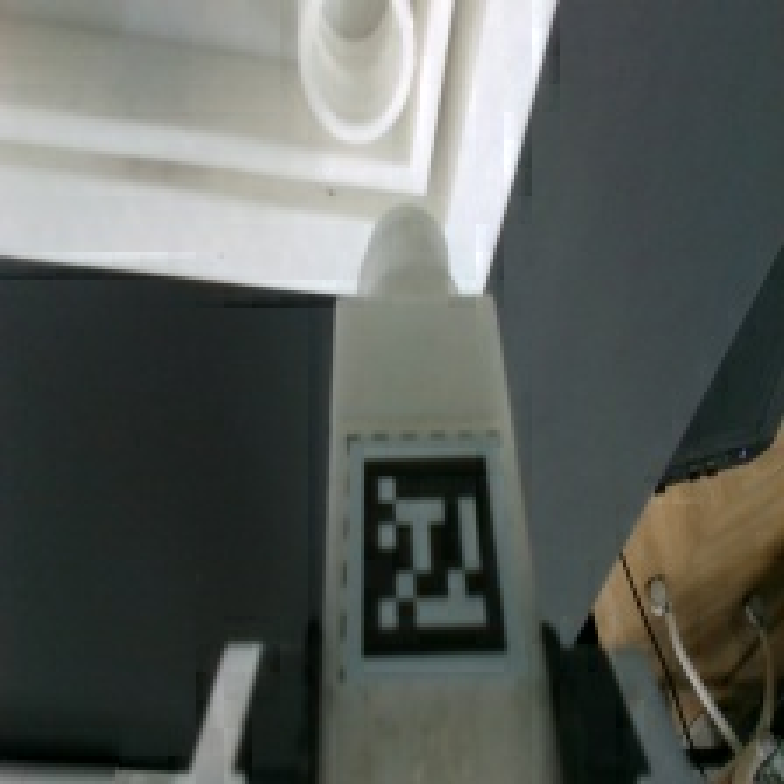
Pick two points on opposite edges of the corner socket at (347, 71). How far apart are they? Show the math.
True span ≈ 3.2 cm
Edge pixels: (299, 71), (411, 71)
Span in pixels = 411 − 299 = 112 px
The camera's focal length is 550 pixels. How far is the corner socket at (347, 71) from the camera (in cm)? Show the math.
Depth = focal length × true span / span in pixels = 550 × 3.2 / 112 = 15.7 cm
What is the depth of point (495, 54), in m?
0.16
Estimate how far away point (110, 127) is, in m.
0.16
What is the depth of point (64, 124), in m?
0.16
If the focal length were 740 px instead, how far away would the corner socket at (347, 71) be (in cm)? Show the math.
Depth = focal length × true span / span in pixels = 740 × 3.2 / 112 = 21.1 cm
